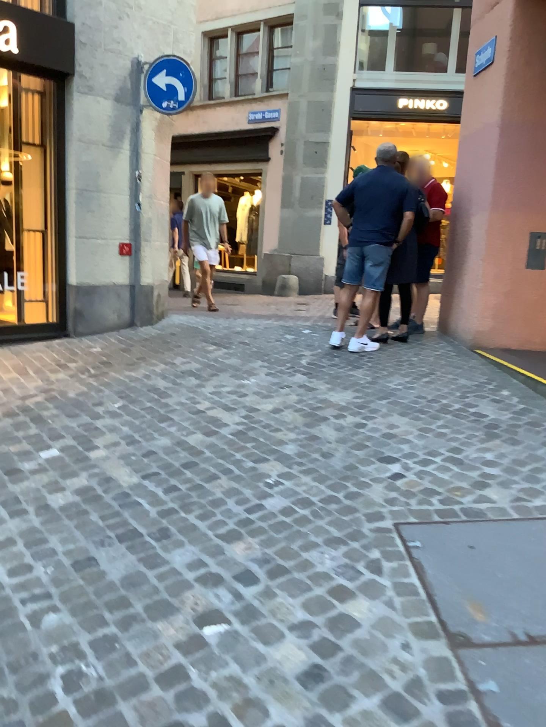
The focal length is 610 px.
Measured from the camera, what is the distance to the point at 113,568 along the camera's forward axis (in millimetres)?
2164

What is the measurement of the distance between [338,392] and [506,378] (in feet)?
4.06

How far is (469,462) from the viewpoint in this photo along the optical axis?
294 cm

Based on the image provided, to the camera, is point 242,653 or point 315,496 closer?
point 242,653

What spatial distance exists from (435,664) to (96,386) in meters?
3.45

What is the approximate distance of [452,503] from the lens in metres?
2.55

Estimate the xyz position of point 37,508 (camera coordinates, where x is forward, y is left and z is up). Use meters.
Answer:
(2.67, 1.03, -0.67)

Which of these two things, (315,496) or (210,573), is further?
(315,496)

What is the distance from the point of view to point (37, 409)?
410cm

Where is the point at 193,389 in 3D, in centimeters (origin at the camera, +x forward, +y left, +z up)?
(437, 56, -24)

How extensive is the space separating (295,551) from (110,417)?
1.99 meters

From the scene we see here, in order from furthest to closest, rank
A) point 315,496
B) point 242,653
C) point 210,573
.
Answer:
point 315,496
point 210,573
point 242,653

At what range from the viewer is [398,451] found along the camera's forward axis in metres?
3.10

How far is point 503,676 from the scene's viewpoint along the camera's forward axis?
5.26 ft

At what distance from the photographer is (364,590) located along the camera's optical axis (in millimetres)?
1982

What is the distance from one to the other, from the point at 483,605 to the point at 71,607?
1.30m

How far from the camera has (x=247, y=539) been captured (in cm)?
233

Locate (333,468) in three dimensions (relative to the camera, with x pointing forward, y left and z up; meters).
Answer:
(2.94, -0.29, -0.55)

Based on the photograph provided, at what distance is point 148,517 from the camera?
253 cm

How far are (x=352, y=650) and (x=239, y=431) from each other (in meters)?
1.88

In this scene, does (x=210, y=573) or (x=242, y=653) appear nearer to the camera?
(x=242, y=653)

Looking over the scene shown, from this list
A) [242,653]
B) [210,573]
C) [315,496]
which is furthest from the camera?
[315,496]

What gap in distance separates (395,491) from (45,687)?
5.22 feet
